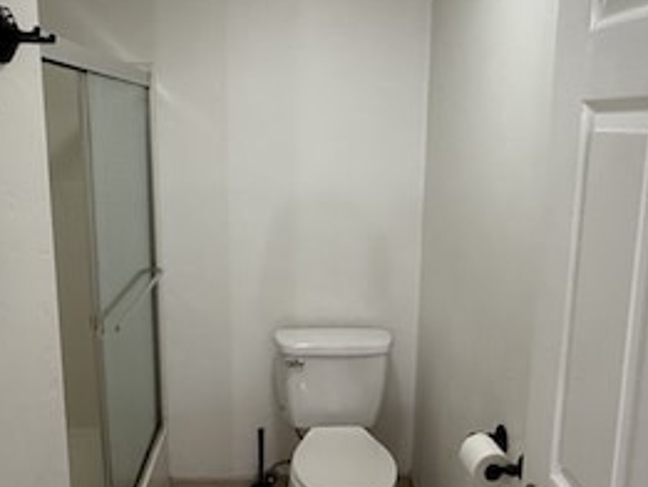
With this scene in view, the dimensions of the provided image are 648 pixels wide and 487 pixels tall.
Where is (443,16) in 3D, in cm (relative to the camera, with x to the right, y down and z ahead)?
(41, -78, 217)

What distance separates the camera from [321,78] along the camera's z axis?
2318mm

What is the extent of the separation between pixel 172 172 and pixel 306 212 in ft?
1.74

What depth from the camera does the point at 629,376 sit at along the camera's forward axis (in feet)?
2.64

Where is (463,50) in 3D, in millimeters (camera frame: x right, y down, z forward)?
(427, -598, 1951)

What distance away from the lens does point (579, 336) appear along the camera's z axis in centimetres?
92

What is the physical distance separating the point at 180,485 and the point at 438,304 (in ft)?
4.37

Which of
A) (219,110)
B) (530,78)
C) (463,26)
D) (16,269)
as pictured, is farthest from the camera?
(219,110)

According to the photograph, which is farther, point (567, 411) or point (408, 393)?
point (408, 393)

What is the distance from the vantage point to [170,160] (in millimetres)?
2343

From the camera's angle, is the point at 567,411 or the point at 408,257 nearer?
the point at 567,411

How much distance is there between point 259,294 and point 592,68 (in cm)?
175

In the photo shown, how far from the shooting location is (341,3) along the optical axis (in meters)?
2.27

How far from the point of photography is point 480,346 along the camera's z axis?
5.87ft

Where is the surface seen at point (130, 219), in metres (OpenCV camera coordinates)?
(-0.67, -0.08, 2.13)

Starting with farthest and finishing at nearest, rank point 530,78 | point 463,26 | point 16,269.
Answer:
point 463,26 → point 530,78 → point 16,269

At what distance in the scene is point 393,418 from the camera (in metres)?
2.62

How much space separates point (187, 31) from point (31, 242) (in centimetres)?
153

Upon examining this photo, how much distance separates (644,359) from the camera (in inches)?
30.2

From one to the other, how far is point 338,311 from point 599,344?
166 cm

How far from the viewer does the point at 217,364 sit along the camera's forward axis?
2.52 meters

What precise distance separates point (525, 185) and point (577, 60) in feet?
1.79
